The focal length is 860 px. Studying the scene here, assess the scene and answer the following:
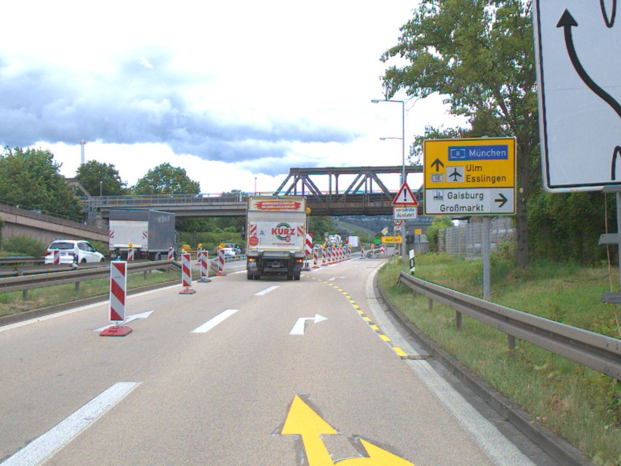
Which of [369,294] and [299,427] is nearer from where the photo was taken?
[299,427]

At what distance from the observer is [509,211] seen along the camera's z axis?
2323cm

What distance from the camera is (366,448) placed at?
6.84 meters

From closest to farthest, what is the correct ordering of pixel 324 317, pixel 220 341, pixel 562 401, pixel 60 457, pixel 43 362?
pixel 60 457 → pixel 562 401 → pixel 43 362 → pixel 220 341 → pixel 324 317

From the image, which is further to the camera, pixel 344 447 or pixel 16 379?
pixel 16 379

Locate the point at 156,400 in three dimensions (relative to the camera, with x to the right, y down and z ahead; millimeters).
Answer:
(-1588, 1649, 8869)

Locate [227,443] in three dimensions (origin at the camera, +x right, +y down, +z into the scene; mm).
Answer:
(-684, 1637, 7011)

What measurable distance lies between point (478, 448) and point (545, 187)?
2171mm

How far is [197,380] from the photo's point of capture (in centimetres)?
1023

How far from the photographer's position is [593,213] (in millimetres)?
31477

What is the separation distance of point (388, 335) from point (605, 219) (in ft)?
60.5

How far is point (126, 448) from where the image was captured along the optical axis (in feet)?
22.2

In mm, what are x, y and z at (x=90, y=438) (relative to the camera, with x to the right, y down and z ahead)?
(-1827, 1627, 7149)

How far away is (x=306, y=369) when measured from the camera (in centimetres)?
1133

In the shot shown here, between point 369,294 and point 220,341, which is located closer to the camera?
point 220,341

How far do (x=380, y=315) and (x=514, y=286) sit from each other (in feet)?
16.7

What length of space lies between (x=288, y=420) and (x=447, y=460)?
1.99 m

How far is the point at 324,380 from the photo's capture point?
10.4 m

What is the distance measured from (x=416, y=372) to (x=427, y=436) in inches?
152

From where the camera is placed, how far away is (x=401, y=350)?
44.4 ft

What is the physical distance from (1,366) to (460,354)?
6154 mm

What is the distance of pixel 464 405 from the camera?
877 centimetres

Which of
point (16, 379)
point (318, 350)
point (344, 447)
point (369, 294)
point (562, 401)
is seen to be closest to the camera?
point (344, 447)
